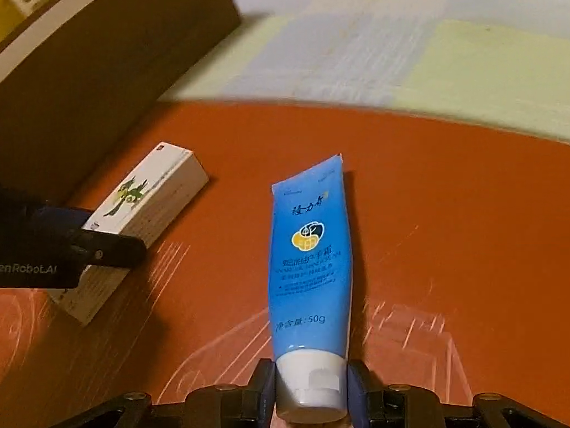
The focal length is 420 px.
Which horizontal direction does the white box at (151, 196) take toward the hand-cream tube at (310, 251) in this image, right or left?
Options: right | left
right
Given a 0.07 m finger opening, is the hand-cream tube at (310, 251) narrow enough?
Options: No | Yes
Yes
